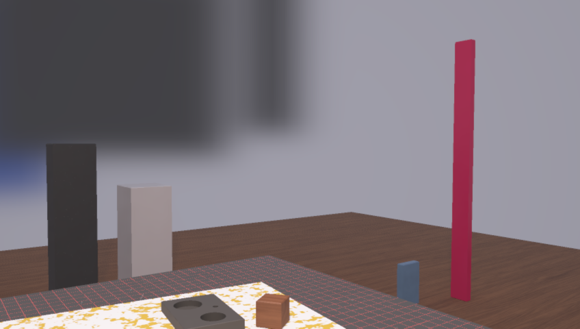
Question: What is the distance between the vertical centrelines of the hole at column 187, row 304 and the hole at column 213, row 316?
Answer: 0.044 metres.

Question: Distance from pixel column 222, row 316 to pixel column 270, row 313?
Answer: 0.047 metres.

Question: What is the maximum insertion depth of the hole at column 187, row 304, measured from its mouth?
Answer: 0.006 metres.

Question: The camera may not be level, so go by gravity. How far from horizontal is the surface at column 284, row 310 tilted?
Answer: 90 degrees.

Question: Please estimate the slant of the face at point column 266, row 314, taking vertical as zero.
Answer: 0 degrees.

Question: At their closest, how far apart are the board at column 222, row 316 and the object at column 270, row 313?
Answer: 0.011 metres.

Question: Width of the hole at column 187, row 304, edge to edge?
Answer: 0.028 metres.

